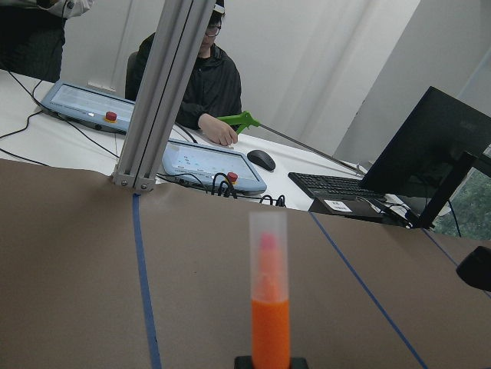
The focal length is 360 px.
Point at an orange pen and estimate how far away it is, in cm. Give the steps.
Pixel: (270, 301)
Endpoints: (250, 290), (287, 290)
Size in the image = 287 − 250 = 37 px
True size ≈ 1.5 cm
Distance from the camera = focal length × true size / size in the image = 360 × 1.5 / 37 = 14.6 cm
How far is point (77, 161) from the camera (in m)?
0.809
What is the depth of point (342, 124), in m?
2.387
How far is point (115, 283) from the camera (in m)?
0.428
